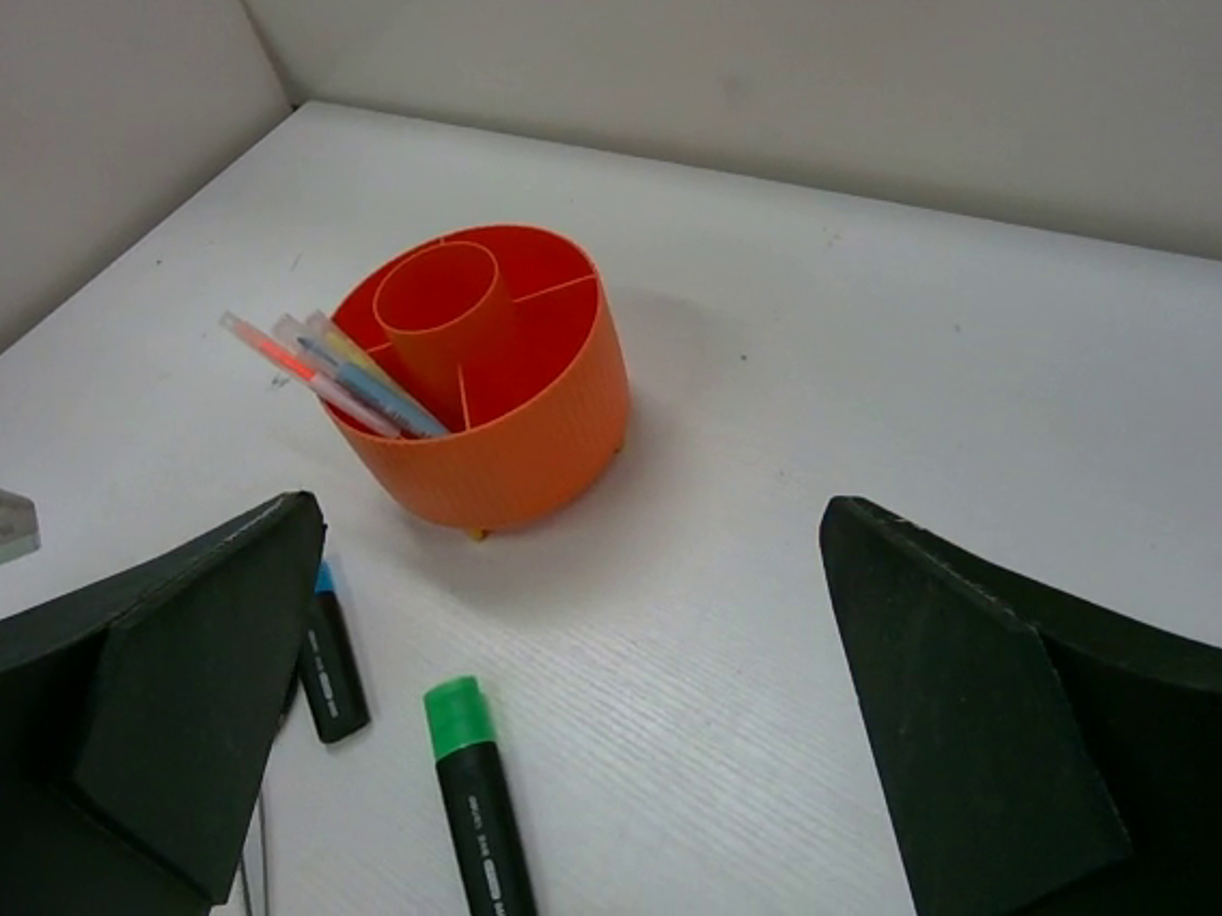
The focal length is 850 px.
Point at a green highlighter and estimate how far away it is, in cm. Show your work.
Pixel: (475, 792)
Endpoints: (447, 808), (507, 793)
Span in pixels = sqrt((507 - 447)^2 + (808 - 793)^2) = 62 px
Actual span: about 2.5 cm
Distance from the camera = focal length * actual span / span in pixels = 850 * 2.5 / 62 = 34.3 cm
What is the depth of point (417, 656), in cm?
40.8
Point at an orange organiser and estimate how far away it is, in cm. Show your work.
Pixel: (490, 322)
Endpoints: (428, 241), (522, 523)
Span in pixels = sqrt((522 - 428)^2 + (523 - 241)^2) = 297 px
Actual span: about 14.6 cm
Distance from the camera = focal length * actual span / span in pixels = 850 * 14.6 / 297 = 41.8 cm
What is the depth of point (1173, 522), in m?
0.36
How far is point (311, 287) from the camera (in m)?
0.64
